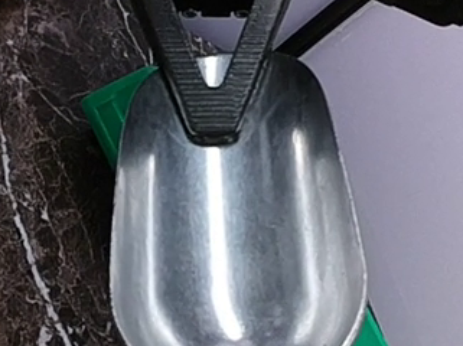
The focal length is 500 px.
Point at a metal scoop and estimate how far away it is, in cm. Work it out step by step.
Position in the image: (240, 268)
Edges: (113, 309), (364, 272)
Apparent size = √((364 − 113)² + (309 − 272)²) = 254 px
True size ≈ 6.1 cm
Distance from the camera = focal length × true size ÷ apparent size = 500 × 6.1 ÷ 254 = 12.0 cm
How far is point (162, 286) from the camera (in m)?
0.121
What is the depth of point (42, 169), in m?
0.367
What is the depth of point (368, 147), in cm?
77.2
